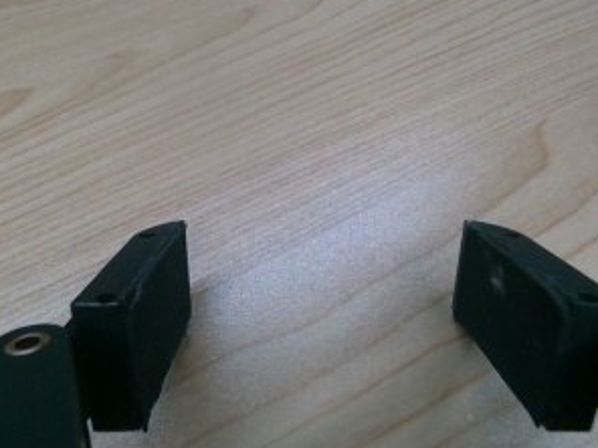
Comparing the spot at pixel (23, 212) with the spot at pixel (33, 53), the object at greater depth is the spot at pixel (33, 53).
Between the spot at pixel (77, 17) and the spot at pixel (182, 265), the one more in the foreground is the spot at pixel (182, 265).
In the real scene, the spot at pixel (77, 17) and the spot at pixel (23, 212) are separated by 3.4 inches, point to point.
